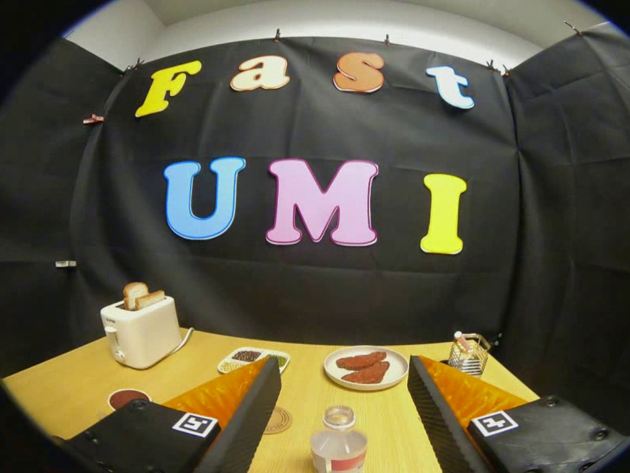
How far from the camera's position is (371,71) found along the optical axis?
0.805 m

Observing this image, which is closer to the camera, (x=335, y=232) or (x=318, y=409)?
(x=318, y=409)

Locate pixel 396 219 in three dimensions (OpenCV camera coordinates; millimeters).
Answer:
(245, -62, 781)

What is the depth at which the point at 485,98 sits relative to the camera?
78.2 cm

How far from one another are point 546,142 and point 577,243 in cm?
45.0

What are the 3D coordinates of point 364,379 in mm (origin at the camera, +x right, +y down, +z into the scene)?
(93, 335, 463)

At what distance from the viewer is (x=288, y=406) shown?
383 millimetres

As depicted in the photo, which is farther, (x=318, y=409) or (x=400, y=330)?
(x=400, y=330)

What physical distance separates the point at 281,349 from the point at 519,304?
0.829m

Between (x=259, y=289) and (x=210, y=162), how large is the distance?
506 millimetres

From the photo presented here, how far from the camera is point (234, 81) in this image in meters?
0.828

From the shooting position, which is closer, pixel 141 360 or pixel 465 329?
pixel 141 360

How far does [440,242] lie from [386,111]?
0.537m

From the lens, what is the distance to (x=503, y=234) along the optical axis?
762 mm

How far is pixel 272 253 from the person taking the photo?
79.9 cm

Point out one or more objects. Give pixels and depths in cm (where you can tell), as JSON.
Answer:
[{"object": "round coaster", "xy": [278, 420], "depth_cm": 33.8}, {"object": "white plate", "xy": [366, 368], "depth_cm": 52.3}, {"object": "wooden table", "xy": [67, 391]}, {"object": "small wire basket", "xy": [471, 354]}, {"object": "small round cup", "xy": [128, 397]}, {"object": "small tray", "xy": [250, 356], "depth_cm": 57.6}]

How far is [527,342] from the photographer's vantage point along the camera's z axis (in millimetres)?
633

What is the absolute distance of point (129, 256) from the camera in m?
0.834
